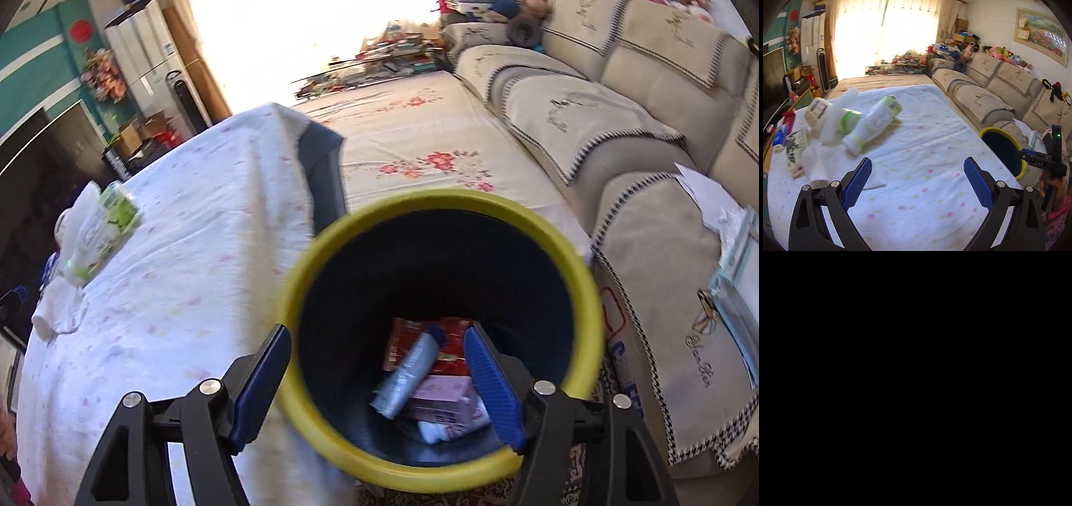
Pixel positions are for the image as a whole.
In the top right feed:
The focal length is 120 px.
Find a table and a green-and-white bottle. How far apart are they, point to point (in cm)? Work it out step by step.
Table: at (937, 147), depth ≈ 24.9 cm
Green-and-white bottle: at (876, 124), depth ≈ 21.9 cm
Gap in the image plane ≈ 12.9 cm
Depth gap = 24.9 - 21.9 = 3.0 cm
Distance = √(gap in the image plane² + depth gap²) = √(12.9² + 3.0²) = 13.2 cm
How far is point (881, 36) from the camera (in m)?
1.92
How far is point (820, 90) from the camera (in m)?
1.59
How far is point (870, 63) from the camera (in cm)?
224.7
